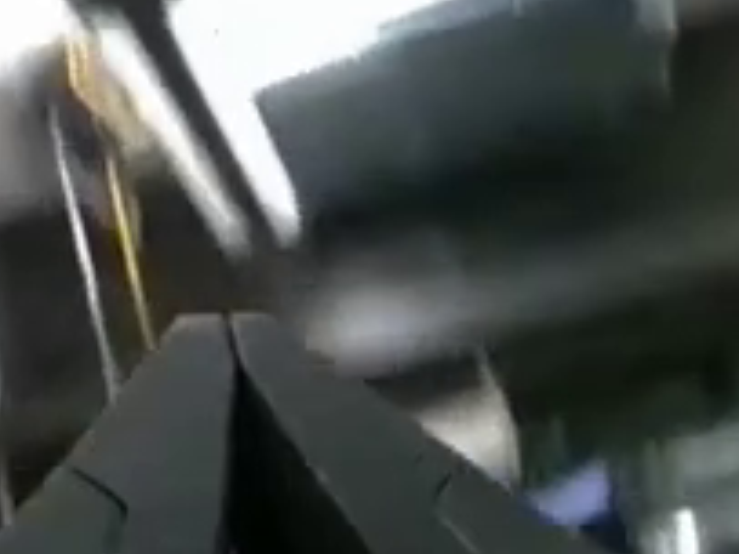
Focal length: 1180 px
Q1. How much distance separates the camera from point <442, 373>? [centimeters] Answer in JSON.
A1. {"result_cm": 373}

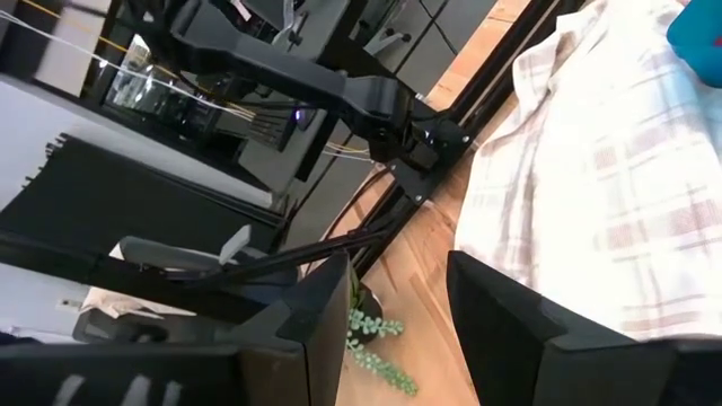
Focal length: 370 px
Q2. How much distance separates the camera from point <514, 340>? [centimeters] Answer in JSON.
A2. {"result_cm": 7}

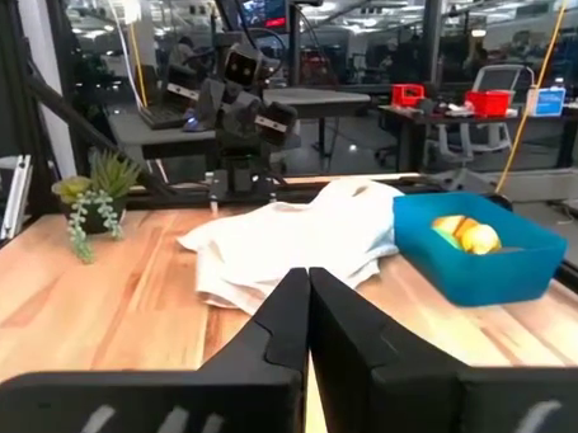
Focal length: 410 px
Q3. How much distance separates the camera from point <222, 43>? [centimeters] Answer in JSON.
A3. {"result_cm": 59}

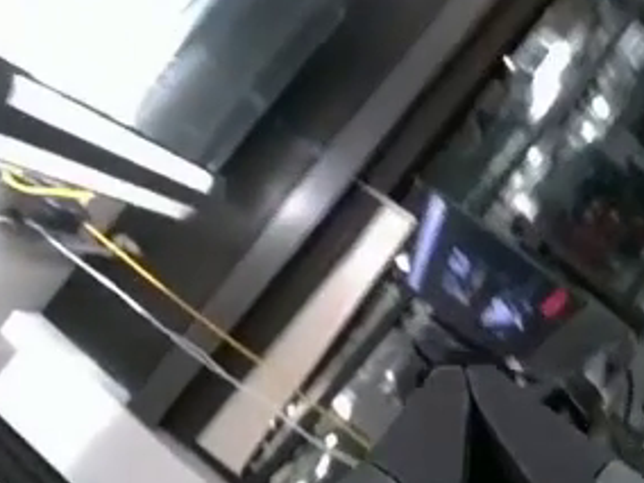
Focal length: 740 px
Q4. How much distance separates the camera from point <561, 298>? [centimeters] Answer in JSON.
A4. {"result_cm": 122}

